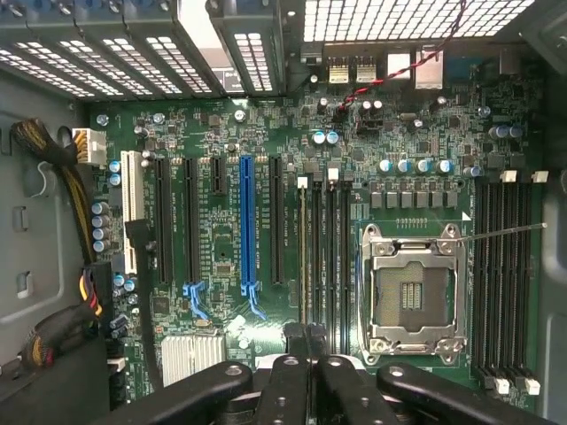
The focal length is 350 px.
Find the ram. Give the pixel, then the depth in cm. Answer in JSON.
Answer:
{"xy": [303, 257], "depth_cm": 25.0}

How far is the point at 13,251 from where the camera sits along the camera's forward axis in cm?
19.4

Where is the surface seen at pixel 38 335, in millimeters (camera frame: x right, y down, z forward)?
(-135, 66, 191)

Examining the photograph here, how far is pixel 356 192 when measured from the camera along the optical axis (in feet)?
0.813

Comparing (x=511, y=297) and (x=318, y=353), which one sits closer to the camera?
(x=318, y=353)

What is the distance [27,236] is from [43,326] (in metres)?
0.053

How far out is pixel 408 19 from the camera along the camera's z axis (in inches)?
7.21

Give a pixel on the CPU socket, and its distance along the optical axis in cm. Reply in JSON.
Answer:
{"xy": [415, 297], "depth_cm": 24.8}

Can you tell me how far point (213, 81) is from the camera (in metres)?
0.214

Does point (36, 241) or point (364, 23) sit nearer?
point (364, 23)

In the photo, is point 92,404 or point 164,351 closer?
point 92,404

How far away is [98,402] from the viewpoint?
0.740ft

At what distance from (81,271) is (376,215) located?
20.7 cm

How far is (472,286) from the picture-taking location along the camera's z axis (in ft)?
0.813

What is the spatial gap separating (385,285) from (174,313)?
0.513 ft

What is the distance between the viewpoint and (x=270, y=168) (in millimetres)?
239

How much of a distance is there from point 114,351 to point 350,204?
205 mm

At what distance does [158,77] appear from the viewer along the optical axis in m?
0.206

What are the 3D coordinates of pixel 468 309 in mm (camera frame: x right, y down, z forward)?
(133, 66, 248)
